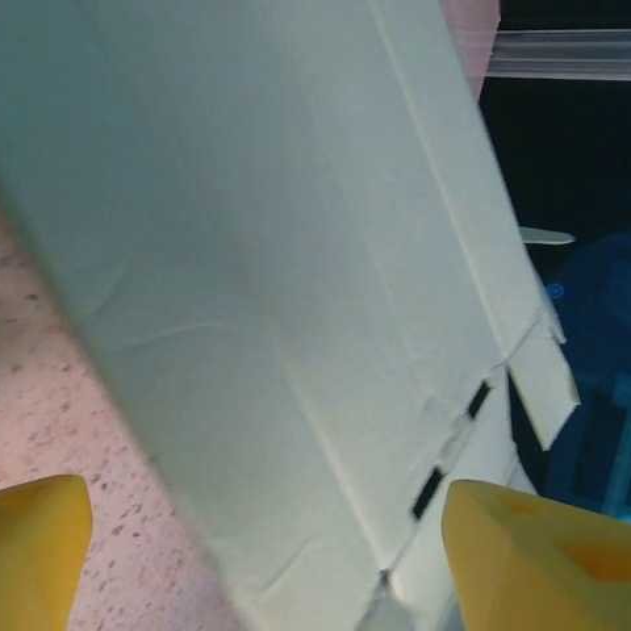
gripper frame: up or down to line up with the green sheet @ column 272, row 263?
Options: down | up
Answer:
up
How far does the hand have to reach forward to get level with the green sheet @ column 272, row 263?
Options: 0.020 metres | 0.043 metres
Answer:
0.043 metres
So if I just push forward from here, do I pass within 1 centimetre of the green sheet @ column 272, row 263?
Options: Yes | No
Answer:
No
